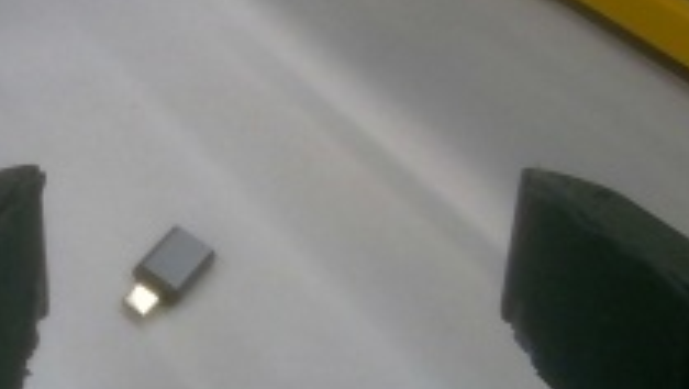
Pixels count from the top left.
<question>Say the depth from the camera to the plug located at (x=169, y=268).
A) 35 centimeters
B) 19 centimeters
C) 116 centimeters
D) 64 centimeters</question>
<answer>B</answer>
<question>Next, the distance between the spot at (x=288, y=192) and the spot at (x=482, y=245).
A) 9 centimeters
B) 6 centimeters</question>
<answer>B</answer>
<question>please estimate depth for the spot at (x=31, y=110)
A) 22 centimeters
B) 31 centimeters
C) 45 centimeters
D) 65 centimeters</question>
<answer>A</answer>
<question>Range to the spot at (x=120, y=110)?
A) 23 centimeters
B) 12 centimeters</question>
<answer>A</answer>
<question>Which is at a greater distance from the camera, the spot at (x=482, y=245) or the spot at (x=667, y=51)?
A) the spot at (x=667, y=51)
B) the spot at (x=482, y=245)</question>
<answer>A</answer>
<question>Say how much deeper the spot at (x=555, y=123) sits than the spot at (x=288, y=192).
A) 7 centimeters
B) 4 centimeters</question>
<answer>B</answer>
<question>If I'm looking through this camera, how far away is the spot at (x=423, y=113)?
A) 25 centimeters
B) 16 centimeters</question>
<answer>A</answer>
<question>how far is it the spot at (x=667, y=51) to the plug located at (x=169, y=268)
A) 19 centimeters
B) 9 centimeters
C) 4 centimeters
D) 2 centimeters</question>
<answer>A</answer>
